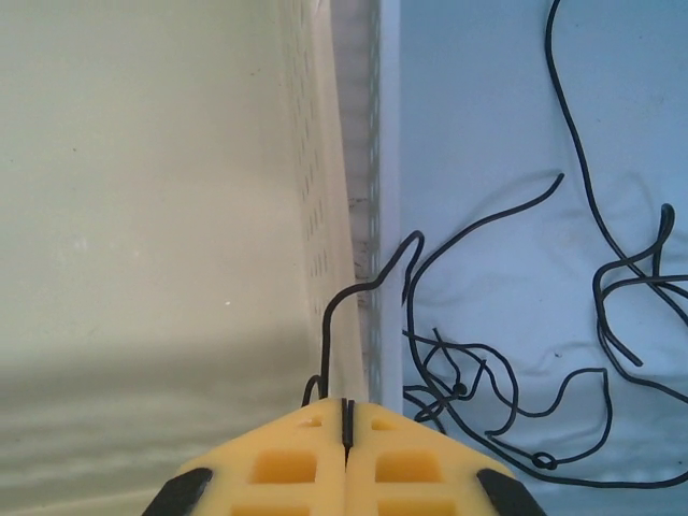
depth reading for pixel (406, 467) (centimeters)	7.3
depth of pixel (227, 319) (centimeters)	18.3
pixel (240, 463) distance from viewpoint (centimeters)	6.6
